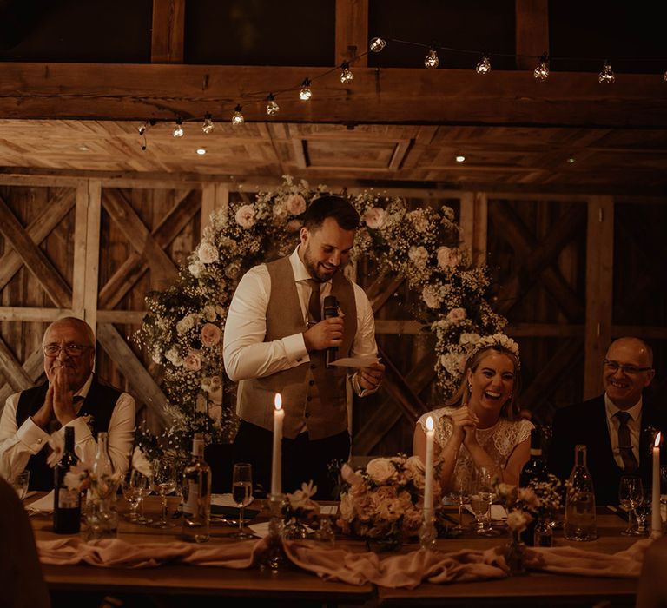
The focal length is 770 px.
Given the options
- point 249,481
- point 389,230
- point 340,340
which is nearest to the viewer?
point 249,481

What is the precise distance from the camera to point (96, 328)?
247 inches

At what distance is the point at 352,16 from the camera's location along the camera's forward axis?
4348mm

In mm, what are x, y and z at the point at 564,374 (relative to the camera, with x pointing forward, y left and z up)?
(6211, -1853, -569)

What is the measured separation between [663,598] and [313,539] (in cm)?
113

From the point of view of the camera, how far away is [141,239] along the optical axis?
627 centimetres

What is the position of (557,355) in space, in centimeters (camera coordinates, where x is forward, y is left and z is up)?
(620, -179, -41)

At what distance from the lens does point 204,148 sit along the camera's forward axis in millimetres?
5191

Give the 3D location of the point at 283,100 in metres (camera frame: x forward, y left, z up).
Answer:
(4.27, 0.28, 1.12)

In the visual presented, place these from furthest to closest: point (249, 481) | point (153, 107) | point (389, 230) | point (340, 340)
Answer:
point (389, 230) → point (153, 107) → point (340, 340) → point (249, 481)

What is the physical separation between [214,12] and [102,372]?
10.3ft

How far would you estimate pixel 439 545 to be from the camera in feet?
7.54

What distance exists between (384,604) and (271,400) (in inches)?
70.4

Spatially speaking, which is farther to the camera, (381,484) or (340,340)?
(340,340)

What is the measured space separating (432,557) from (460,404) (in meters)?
1.56

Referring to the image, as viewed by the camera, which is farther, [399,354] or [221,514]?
[399,354]

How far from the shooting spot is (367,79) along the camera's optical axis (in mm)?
4246

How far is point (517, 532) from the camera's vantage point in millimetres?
2068

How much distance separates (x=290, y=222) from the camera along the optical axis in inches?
210

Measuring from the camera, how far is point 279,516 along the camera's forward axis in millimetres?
2037

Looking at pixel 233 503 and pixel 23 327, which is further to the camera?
pixel 23 327

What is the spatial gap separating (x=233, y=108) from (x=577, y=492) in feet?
9.22

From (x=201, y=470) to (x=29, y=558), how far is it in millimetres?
788
